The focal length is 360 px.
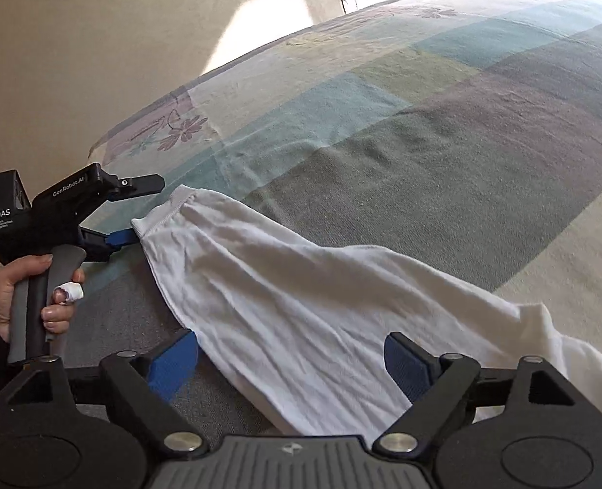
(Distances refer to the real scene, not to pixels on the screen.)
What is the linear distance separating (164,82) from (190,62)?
131mm

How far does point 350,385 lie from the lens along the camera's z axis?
19.0 centimetres

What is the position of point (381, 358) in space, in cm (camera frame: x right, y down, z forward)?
(4.6, 6.4, 19.5)

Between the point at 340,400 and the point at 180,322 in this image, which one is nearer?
the point at 340,400

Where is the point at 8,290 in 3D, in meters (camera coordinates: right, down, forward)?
(-0.248, 0.038, 0.235)

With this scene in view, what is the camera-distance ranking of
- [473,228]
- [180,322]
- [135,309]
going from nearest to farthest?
1. [473,228]
2. [180,322]
3. [135,309]

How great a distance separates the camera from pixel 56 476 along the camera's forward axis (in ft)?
0.130

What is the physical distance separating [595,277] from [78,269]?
0.410 metres

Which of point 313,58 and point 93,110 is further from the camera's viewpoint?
point 93,110

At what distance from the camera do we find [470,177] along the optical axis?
0.903ft

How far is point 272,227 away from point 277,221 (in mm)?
12

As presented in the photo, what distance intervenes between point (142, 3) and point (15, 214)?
1295 mm

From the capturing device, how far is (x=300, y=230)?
303 mm

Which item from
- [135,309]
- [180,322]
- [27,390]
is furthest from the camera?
[135,309]

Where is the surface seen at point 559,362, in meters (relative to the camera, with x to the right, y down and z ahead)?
(0.137, 0.061, 0.150)

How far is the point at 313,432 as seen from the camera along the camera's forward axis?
0.173 m

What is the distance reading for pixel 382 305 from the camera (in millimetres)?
218

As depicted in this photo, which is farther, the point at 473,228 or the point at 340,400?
the point at 473,228

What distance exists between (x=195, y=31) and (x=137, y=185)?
4.136 feet

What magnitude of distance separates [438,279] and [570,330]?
0.295 feet

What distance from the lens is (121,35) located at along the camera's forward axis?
1123 millimetres

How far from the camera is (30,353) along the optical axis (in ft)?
0.744

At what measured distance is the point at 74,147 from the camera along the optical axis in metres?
1.253
